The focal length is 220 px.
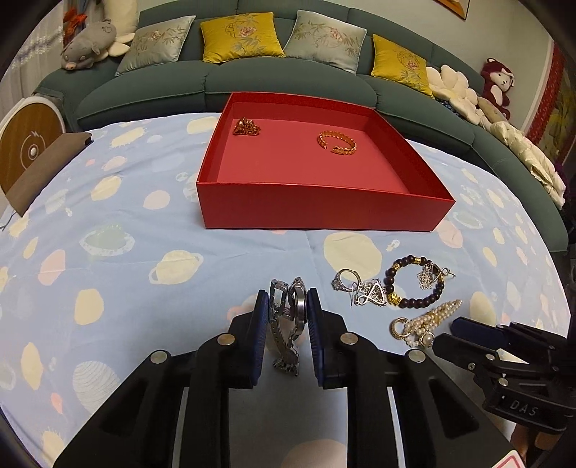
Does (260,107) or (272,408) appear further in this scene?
(260,107)

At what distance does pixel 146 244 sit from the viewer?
0.162 meters

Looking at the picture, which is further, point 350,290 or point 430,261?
point 430,261

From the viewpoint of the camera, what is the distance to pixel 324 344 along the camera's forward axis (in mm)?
77

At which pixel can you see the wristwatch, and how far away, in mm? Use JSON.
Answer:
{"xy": [288, 309], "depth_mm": 115}

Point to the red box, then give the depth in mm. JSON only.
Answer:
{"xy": [317, 212], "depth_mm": 178}

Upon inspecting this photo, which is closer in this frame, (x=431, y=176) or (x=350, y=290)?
(x=350, y=290)

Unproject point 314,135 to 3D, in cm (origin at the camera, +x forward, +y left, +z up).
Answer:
(31.1, -3.9, 16.2)

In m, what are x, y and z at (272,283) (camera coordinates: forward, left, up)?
(0.119, 0.009, -0.022)

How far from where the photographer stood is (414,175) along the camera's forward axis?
0.789ft

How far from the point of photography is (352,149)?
0.286 m

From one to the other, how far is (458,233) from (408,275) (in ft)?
0.417

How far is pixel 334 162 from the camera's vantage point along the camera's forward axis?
0.269 meters

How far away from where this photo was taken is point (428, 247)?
8.06 inches

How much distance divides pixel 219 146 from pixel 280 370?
21.9 centimetres

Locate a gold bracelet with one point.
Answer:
(337, 142)

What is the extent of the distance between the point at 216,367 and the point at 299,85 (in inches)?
35.44

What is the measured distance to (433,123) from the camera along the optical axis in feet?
2.602

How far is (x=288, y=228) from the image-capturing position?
0.192 m

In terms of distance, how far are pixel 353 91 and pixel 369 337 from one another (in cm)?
92.2
